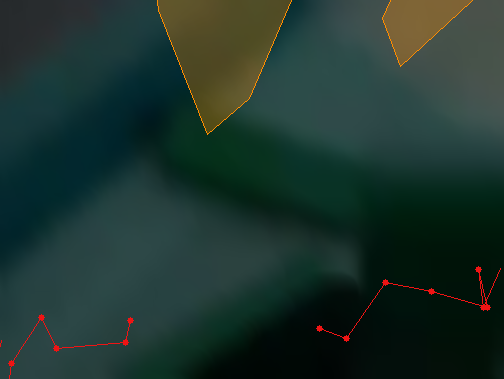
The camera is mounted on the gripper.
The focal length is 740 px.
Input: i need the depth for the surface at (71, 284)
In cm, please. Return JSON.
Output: {"value_cm": 26}
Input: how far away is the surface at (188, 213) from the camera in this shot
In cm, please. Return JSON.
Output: {"value_cm": 27}
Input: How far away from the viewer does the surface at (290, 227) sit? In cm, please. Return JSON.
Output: {"value_cm": 26}
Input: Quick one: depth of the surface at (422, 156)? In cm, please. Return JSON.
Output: {"value_cm": 27}
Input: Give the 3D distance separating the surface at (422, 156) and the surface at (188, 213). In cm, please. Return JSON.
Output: {"value_cm": 9}
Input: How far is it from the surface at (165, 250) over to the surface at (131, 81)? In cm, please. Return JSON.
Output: {"value_cm": 6}
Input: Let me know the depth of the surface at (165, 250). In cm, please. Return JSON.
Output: {"value_cm": 26}
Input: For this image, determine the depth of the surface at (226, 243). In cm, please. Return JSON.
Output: {"value_cm": 26}
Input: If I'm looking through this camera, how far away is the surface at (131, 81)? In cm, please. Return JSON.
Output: {"value_cm": 25}
